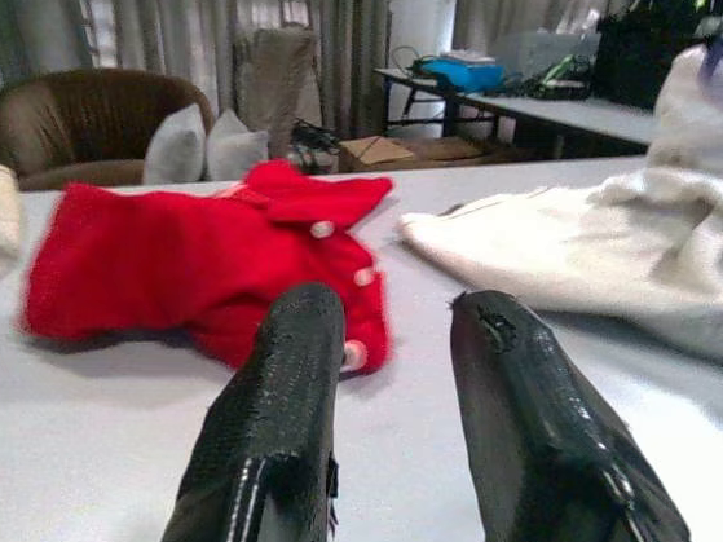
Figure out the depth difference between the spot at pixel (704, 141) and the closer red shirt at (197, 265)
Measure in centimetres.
11.3
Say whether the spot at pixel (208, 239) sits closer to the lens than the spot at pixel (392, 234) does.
Yep.
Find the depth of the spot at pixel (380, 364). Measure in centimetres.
32.2
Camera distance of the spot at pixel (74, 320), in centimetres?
31.5
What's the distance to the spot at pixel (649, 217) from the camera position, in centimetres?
44.7
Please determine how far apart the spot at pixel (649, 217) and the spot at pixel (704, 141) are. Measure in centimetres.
7.1
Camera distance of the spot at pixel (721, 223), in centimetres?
39.3
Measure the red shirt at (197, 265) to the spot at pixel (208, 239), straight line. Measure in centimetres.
1.7
